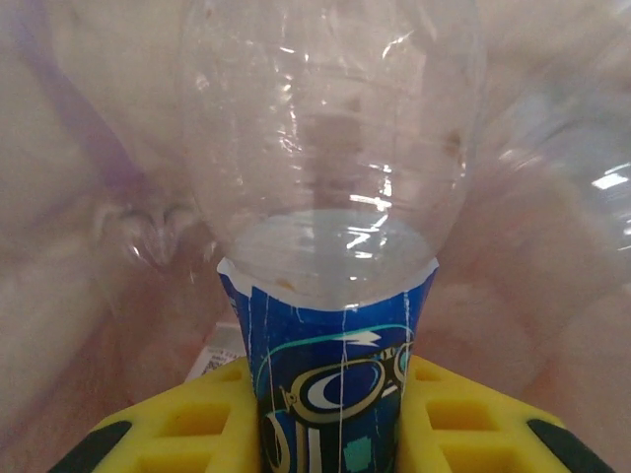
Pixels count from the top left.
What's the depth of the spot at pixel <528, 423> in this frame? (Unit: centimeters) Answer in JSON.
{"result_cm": 6.1}
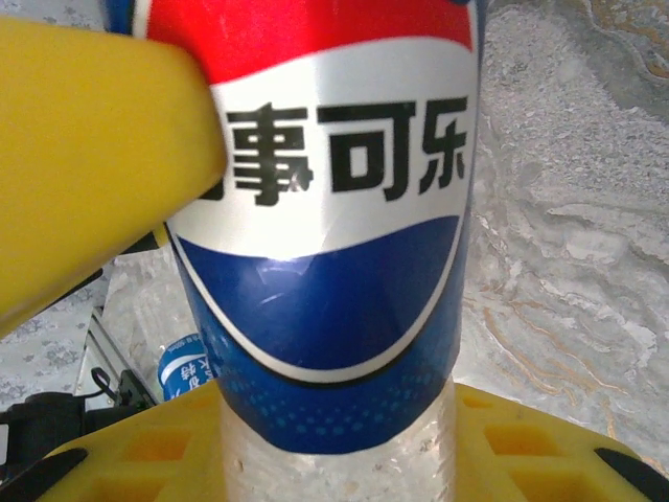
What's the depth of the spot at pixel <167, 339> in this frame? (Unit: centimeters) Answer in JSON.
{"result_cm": 48.9}
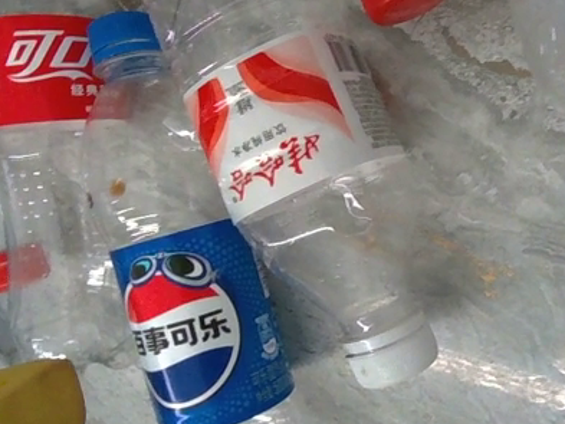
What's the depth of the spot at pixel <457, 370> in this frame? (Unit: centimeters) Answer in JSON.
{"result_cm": 22.6}
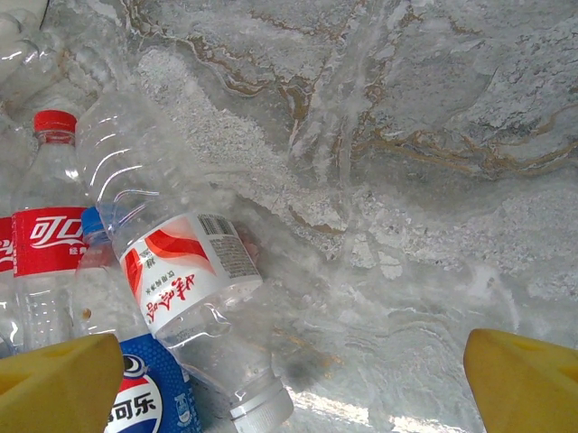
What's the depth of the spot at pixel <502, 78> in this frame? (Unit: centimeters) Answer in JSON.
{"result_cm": 18.1}
